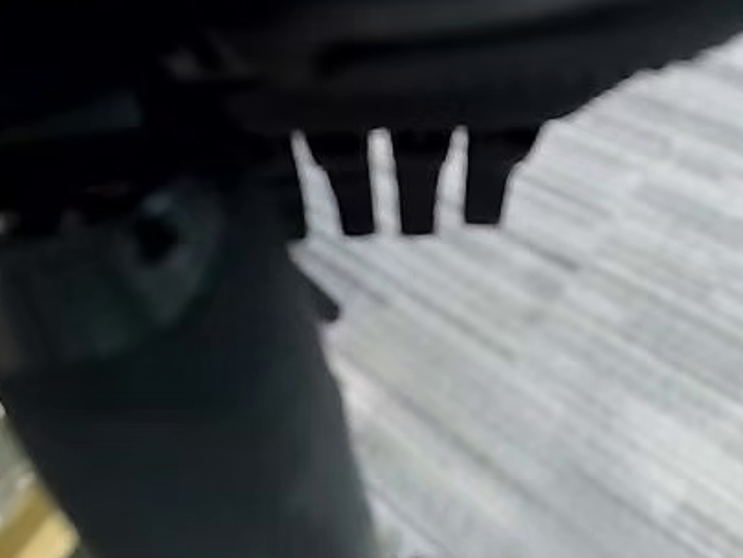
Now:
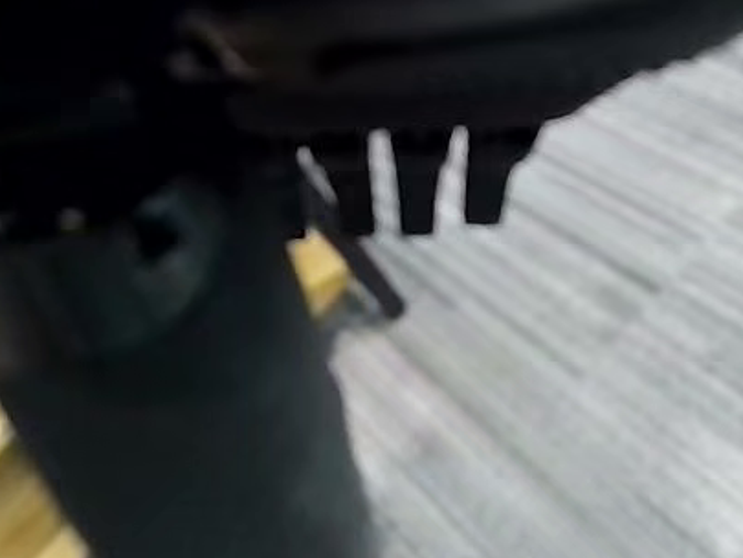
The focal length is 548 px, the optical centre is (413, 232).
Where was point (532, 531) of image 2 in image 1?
[478, 516]
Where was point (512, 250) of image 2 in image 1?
[440, 244]
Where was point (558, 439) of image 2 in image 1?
[496, 423]
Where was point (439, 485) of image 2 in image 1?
[385, 483]
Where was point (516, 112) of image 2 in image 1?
on the gripper
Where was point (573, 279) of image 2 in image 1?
[498, 267]
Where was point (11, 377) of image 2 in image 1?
on the gripper
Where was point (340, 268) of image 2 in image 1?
hidden
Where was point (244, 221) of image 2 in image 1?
on the gripper
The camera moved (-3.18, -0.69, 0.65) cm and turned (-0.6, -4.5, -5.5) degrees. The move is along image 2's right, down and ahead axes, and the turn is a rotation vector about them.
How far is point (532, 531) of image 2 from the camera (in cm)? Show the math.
In image 1: (478, 516)
Lens distortion: small
Corrected for the turn = (478, 516) rotated by (0.6, 4.5, 5.5) degrees = (494, 519)
Parallax in x = 494 - 532 = -38 px
Pixels from centre = 494 - 413 = 81 px
Depth = (focal length * move right - pixels from centre * move ahead) / parallax = (548 * (-3.18) - 81 * 0.65) / (-38) = (-1742.64 - 52.65) / (-38) = -1795.29 / (-38) = 47.2 cm
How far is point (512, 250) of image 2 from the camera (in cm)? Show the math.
In image 1: (440, 244)
Lens distortion: small
Corrected for the turn = (440, 244) rotated by (0.6, 4.5, 5.5) degrees = (482, 243)
Parallax in x = 482 - 512 = -30 px
Pixels from centre = 482 - 413 = 69 px
Depth = (focal length * move right - pixels from centre * move ahead) / parallax = (548 * (-3.18) - 69 * 0.65) / (-30) = (-1742.64 - 44.85) / (-30) = -1787.49 / (-30) = 59.6 cm
